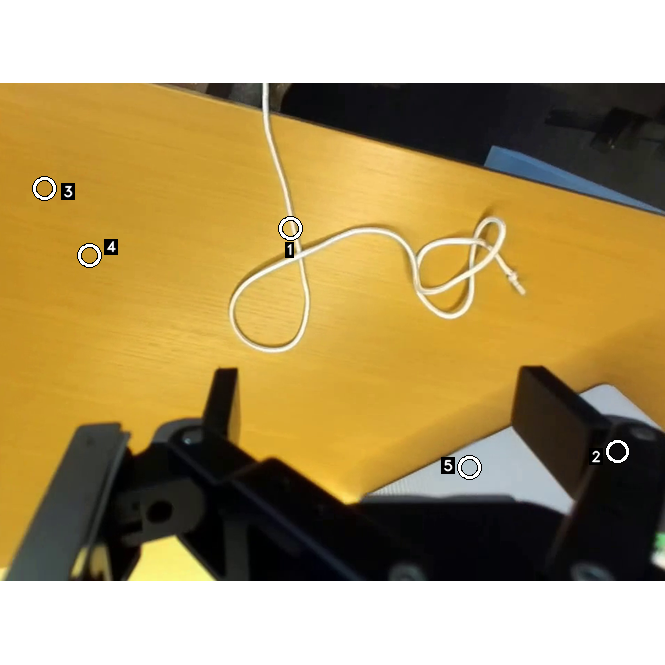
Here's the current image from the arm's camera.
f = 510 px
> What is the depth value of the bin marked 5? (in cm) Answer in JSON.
{"value_cm": 67.4}
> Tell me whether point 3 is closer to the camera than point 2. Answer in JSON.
{"value": false}
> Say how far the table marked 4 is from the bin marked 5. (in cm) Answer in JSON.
{"value_cm": 53.0}
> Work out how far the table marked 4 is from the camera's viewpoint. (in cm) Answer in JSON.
{"value_cm": 53.0}
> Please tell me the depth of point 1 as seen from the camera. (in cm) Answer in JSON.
{"value_cm": 53.4}
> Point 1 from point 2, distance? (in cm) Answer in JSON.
{"value_cm": 45.8}
